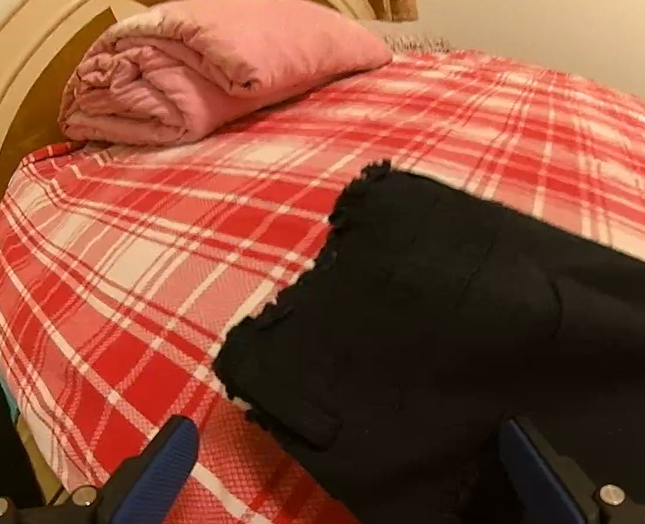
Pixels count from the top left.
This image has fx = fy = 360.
Q1. Who is nearer to the camera, the spot at pixel (542,300) or the red-and-white plaid bed at pixel (150,267)? If something is missing from the image, reply "skip".
A1. Looks like the spot at pixel (542,300).

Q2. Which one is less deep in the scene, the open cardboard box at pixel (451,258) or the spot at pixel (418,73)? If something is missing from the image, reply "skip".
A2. skip

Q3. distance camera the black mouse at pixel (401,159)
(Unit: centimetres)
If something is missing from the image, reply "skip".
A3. skip

Q4. How distant is the spot at pixel (215,121) from the spot at pixel (153,92) in centimetres?
A4. Estimated: 10 centimeters.

Q5. Could you estimate how far the spot at pixel (164,184) is from the camera in centimetres?
A5. Roughly 34 centimeters from the viewpoint.

